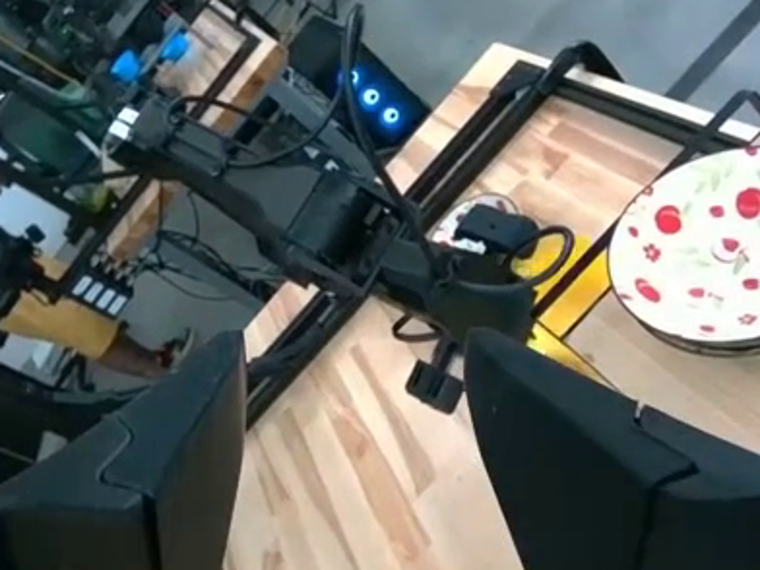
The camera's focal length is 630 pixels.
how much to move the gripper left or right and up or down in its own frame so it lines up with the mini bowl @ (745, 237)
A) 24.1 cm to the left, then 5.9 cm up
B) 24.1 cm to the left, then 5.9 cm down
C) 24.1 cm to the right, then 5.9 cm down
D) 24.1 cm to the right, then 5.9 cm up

C

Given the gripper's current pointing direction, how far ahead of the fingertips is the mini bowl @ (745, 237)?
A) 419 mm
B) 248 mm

B

